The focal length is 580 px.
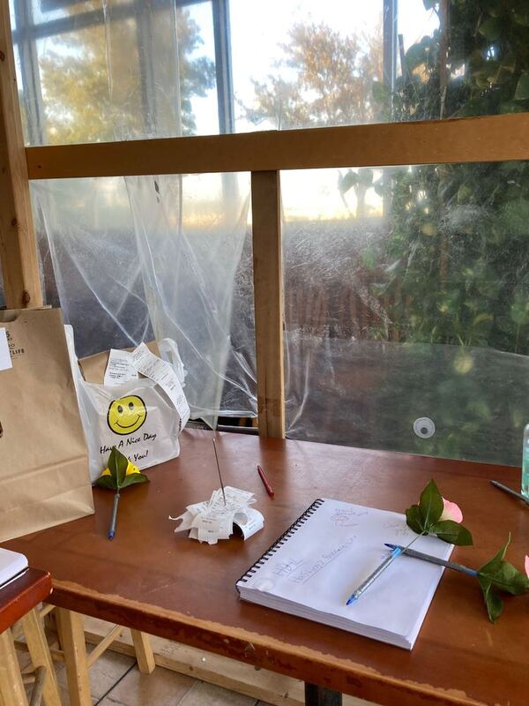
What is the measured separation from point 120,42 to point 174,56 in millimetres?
150

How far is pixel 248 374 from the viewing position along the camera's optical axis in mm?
1530

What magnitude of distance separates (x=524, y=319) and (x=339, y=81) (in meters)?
0.64

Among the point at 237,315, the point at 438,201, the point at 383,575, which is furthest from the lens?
the point at 237,315

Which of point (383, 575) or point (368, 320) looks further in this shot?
point (368, 320)

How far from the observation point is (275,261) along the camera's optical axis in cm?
135

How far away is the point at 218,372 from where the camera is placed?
1542 mm

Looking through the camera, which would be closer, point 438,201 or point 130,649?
point 438,201

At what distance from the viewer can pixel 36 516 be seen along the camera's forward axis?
40.4 inches

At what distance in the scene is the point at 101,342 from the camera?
5.49ft

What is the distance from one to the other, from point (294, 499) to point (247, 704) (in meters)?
0.79

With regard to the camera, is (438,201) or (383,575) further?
(438,201)

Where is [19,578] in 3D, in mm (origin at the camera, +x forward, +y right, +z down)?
(738, -310, 286)

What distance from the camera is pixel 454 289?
1.28 meters

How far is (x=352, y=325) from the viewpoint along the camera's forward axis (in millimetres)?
1398

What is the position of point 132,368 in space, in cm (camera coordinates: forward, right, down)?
(132, -30, 4)

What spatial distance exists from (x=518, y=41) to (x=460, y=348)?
0.61 meters

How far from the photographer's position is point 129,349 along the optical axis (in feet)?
4.43

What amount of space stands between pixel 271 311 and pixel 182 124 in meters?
0.51

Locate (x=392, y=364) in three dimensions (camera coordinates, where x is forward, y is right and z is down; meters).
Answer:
(1.38, 0.30, 0.03)

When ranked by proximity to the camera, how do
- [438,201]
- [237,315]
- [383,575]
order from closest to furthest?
[383,575] → [438,201] → [237,315]

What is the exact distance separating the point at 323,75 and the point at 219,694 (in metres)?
1.58

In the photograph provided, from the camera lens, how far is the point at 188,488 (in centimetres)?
118
